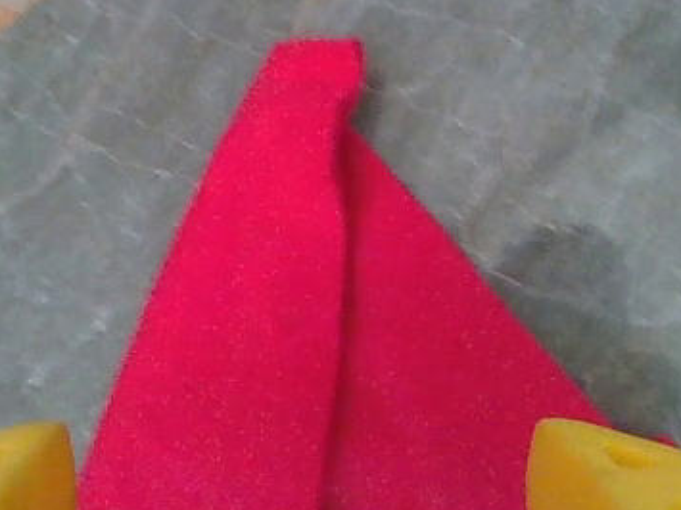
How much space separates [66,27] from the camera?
0.592 ft

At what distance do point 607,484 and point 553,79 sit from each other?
0.096 m

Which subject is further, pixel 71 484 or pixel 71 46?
pixel 71 46

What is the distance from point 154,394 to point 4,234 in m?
0.057

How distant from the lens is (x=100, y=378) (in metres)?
0.174

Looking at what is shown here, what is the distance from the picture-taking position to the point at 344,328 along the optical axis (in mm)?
158

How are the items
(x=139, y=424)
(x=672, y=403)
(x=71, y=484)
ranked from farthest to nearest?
(x=139, y=424)
(x=672, y=403)
(x=71, y=484)

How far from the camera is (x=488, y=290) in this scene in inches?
6.01

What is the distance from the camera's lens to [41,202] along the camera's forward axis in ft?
0.591

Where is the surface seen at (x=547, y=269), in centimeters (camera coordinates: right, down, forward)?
(4.0, 0.3, 15.1)

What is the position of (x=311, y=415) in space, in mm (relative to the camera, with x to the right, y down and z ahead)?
(-6, 33, 158)

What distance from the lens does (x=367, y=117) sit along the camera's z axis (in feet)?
0.527

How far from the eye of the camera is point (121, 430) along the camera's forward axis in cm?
16.9

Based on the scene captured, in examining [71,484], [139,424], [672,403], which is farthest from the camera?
[139,424]

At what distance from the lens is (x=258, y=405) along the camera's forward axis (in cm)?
16.2

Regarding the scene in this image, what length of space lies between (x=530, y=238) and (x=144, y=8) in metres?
0.105

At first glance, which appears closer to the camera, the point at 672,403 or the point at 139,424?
the point at 672,403

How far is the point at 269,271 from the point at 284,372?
0.021 m

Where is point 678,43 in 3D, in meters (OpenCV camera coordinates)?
(0.066, -0.041, 0.146)

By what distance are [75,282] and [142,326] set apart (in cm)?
2.2

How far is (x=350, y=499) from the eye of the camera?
0.157m
